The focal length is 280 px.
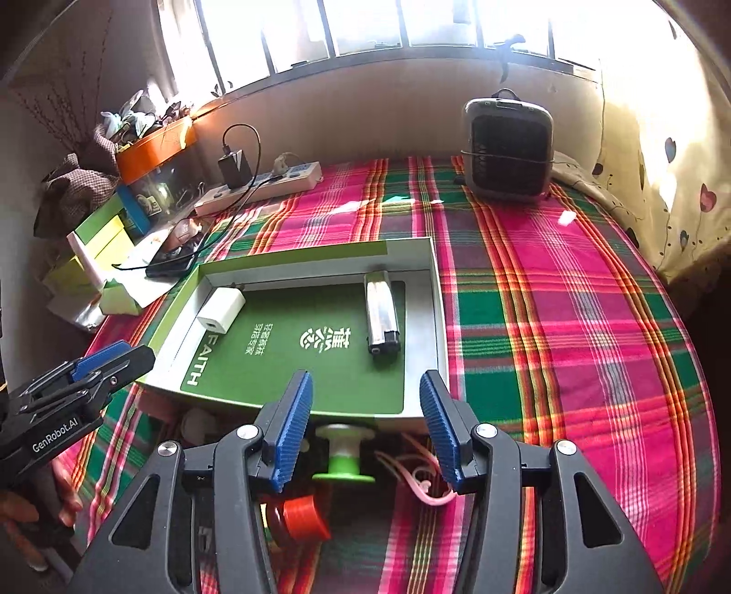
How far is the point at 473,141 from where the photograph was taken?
276mm

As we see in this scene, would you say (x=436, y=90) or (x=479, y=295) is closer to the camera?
(x=479, y=295)

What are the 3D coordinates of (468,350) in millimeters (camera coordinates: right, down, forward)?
(74, 31, 187)

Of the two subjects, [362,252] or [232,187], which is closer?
[362,252]

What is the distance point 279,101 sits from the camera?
453 mm

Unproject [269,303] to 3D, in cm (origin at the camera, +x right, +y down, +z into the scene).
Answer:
(-8.8, -0.3, 25.1)

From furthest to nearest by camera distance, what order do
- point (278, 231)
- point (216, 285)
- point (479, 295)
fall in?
1. point (278, 231)
2. point (216, 285)
3. point (479, 295)

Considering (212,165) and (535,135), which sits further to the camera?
(212,165)

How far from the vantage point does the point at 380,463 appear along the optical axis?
14.6cm

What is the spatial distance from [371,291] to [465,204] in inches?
7.50

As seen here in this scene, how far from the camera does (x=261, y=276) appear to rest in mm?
268

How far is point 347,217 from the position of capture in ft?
1.095

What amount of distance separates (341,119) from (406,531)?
605 millimetres

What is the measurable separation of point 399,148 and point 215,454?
55.7 centimetres

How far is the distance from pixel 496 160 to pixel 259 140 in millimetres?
500

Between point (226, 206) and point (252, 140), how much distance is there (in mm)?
206

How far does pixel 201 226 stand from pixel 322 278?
0.288m

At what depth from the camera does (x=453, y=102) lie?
0.393 meters

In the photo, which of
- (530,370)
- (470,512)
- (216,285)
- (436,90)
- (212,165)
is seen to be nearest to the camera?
(470,512)

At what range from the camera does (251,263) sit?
0.258 meters

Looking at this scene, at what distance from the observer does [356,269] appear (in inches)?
9.81

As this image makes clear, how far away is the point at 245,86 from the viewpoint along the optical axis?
43.6 cm

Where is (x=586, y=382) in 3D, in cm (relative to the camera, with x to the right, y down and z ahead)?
(15.8, 5.3, 14.7)
